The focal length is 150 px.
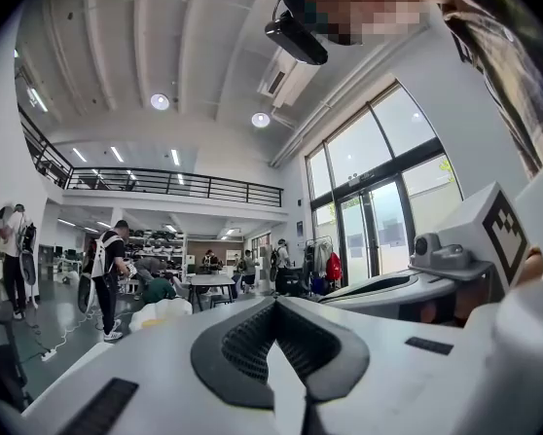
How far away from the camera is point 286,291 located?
10.834 ft

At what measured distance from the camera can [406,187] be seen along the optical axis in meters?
2.05

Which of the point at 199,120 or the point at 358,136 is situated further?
the point at 199,120

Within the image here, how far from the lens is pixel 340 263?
9.776 ft

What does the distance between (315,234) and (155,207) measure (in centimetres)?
453.3

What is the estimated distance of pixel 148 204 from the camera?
3.31 m

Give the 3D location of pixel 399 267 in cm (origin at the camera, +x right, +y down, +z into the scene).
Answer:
(227.9, 85.4, 202.4)

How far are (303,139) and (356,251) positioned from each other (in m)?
3.67

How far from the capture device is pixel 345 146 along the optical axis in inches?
131.69

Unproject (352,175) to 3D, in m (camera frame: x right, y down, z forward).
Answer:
(1.895, -1.003, 3.138)

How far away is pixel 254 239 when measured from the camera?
666.3cm

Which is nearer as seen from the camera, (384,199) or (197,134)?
(384,199)

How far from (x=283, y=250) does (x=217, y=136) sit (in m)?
4.58

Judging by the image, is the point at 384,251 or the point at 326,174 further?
the point at 326,174

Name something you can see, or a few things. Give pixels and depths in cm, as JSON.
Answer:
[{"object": "black balcony railing", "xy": [167, 182], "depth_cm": 387.0}]

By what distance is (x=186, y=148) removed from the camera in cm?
444.5

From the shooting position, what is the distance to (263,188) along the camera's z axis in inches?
202.63

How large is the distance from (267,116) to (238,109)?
4.378ft
